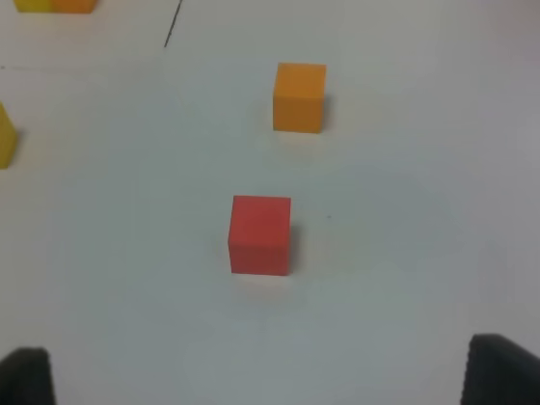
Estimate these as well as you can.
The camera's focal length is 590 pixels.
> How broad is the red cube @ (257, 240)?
I'd put it at 4.0 cm.
